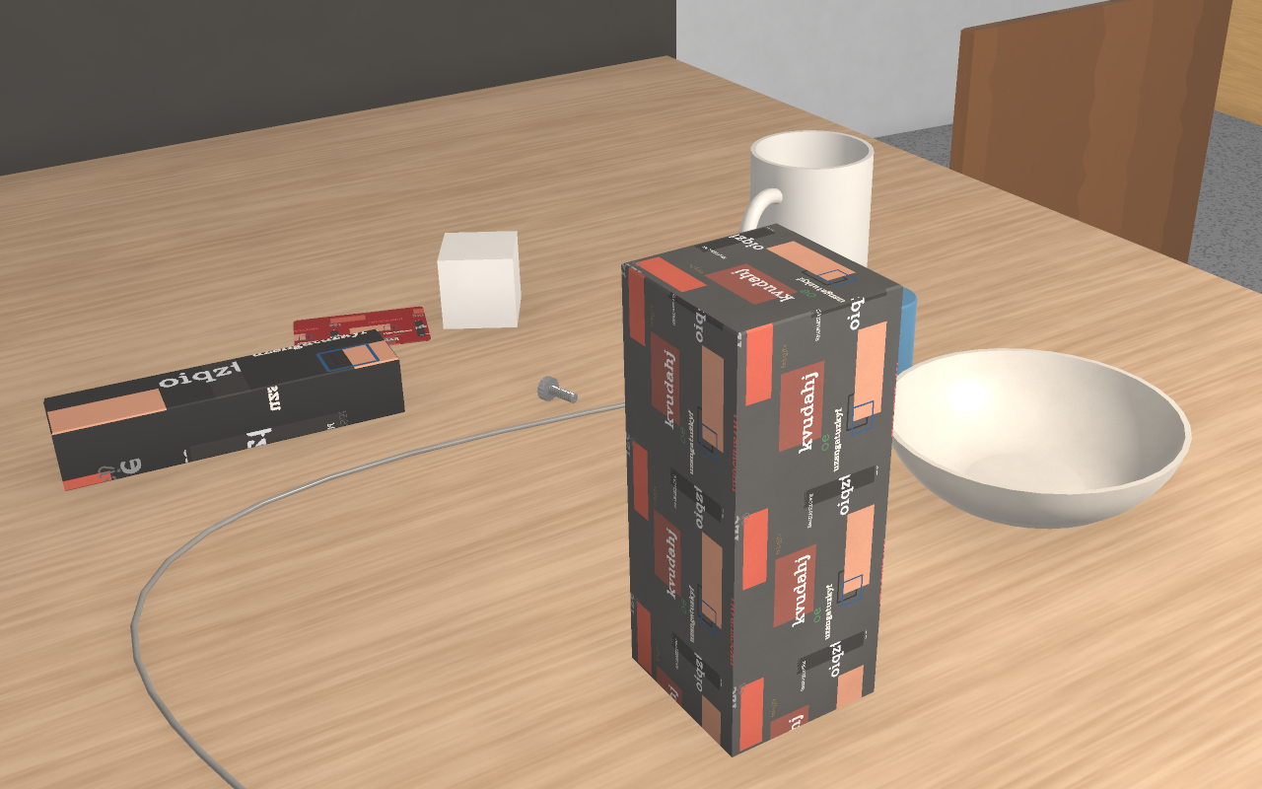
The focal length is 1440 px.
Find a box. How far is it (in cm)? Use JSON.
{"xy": [222, 407], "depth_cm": 79.0}
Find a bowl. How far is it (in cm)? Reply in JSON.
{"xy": [1036, 435], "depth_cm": 78.6}
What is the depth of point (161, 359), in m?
0.911
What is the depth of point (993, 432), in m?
0.789
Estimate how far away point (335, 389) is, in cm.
81.5
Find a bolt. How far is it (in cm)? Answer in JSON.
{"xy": [553, 391], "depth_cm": 84.2}
